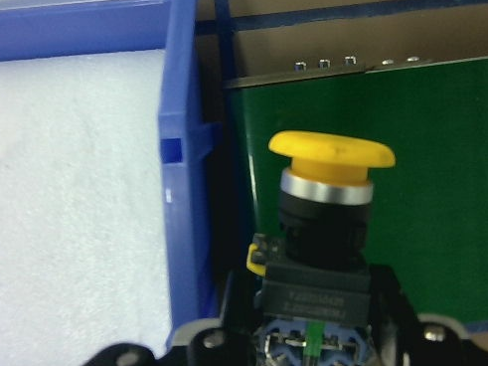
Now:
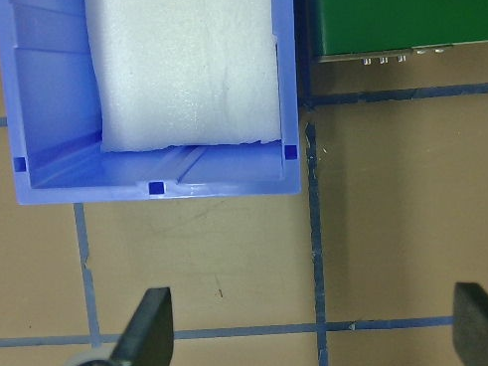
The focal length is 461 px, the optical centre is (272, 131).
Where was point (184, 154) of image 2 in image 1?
out of view
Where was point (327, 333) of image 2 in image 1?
out of view
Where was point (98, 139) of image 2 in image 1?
out of view
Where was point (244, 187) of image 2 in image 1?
out of view
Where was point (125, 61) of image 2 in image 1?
out of view
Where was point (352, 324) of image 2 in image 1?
out of view
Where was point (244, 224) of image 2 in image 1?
out of view
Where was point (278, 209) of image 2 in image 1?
out of view
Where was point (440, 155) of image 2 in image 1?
out of view
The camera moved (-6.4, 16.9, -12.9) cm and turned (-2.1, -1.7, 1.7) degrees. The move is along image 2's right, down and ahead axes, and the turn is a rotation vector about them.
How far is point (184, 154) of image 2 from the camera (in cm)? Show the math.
Same point in image 1: out of view, so can't triangulate
Estimated depth ≈ 40.7 cm
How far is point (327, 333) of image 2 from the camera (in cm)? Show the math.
Same point in image 1: out of view, so can't triangulate
Estimated depth ≈ 48.7 cm
